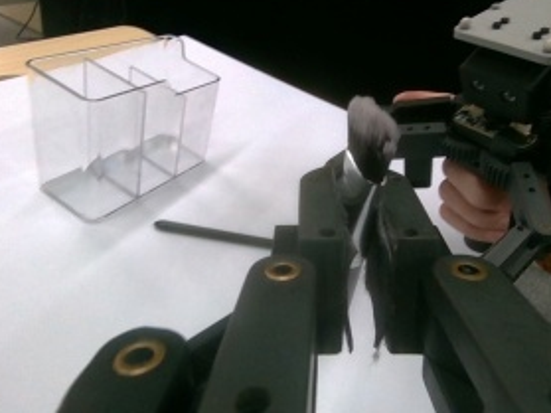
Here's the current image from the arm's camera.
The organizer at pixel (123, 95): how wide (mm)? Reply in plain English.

Best guess: 131 millimeters.

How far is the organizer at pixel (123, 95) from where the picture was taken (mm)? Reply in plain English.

268 millimeters from the camera.

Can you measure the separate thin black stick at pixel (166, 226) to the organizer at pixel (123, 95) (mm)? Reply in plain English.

That's roughly 102 millimeters.

